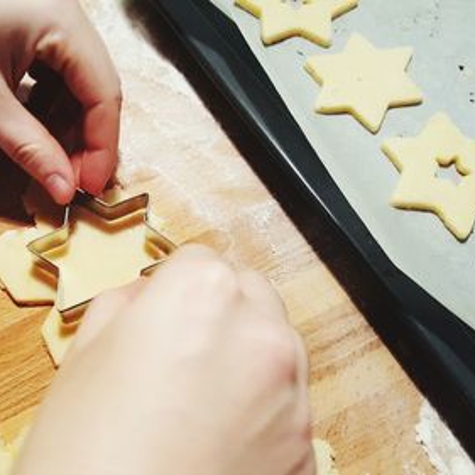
Checking: how far is the metal cookie cutter at pixel (109, 217) from my camera right now? Roughly 0.469 metres.
What would you say the width of the metal cookie cutter at pixel (109, 217) is? Roughly 0.048 metres.
